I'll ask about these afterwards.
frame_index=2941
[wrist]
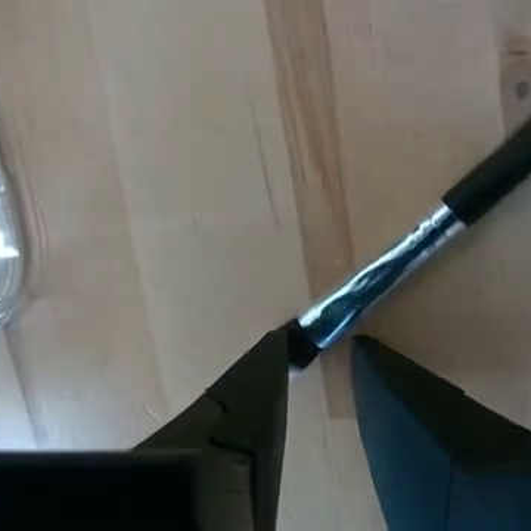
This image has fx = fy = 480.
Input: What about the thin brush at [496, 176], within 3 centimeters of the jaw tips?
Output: no
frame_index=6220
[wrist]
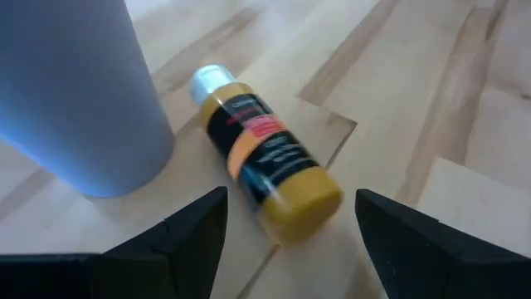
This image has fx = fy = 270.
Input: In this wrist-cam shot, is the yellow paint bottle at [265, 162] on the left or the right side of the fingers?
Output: left
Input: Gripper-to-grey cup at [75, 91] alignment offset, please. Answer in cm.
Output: 7.2 centimeters left and 4.4 centimeters up
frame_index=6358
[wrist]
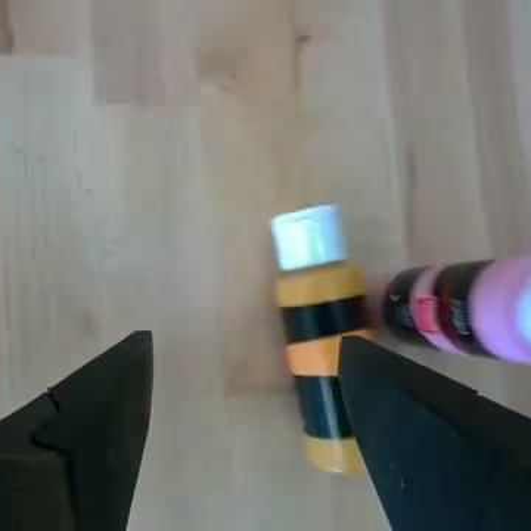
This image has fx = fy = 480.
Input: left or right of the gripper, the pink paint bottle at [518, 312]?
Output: right
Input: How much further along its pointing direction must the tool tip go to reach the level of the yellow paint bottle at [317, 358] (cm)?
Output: 5.8 centimeters
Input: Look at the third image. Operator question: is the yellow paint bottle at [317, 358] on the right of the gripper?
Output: yes
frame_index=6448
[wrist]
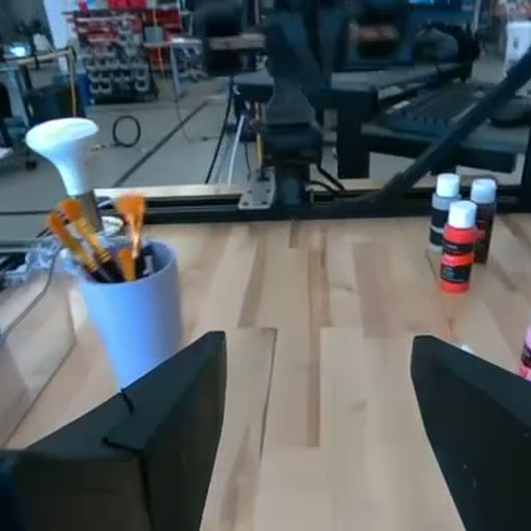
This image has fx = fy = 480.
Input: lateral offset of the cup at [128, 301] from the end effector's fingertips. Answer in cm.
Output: 11.9 centimeters left
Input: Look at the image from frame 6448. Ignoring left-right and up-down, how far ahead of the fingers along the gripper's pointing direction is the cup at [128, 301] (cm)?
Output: 22.2 centimeters
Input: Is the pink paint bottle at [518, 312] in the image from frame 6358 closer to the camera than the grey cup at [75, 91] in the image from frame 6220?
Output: no
